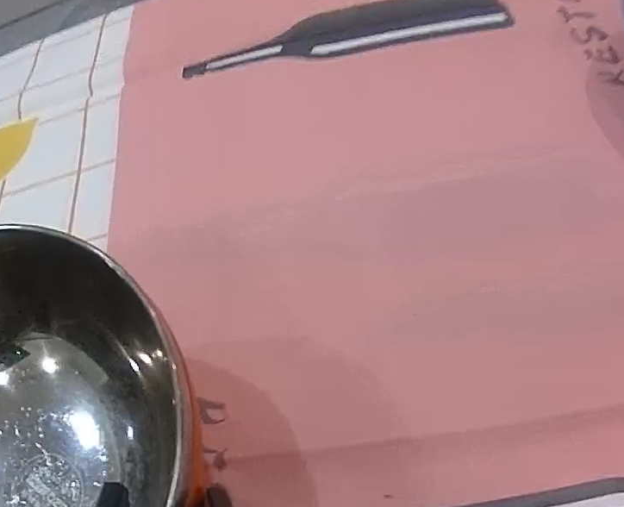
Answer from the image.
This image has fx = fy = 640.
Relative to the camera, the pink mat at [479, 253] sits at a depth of 8.9 inches.
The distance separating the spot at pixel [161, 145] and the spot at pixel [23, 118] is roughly 4.2 inches.
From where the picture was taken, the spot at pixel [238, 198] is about 10.4 inches away.
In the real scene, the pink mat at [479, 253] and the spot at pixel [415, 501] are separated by 3.5 inches, point to point.
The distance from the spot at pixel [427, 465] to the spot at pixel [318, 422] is 1.5 inches.
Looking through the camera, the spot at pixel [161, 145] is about 11.6 inches away.
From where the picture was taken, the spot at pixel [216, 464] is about 7.8 inches away.
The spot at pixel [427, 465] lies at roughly 7.3 inches from the camera.
